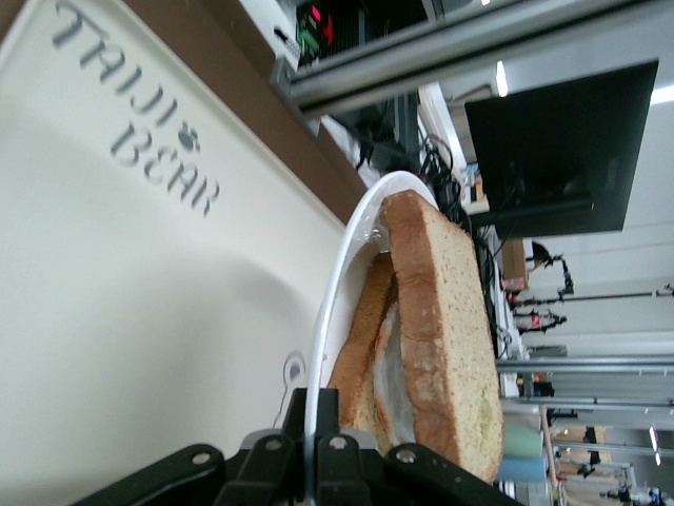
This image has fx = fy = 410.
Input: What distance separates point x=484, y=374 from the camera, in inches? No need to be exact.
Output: 8 inches
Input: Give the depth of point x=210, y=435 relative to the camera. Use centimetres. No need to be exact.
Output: 26 centimetres
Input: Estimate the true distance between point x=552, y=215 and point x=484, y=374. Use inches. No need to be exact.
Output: 35 inches
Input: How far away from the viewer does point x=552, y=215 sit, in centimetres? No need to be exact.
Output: 97 centimetres
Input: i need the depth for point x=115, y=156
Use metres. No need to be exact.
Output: 0.23 metres
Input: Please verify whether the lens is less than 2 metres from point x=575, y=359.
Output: yes
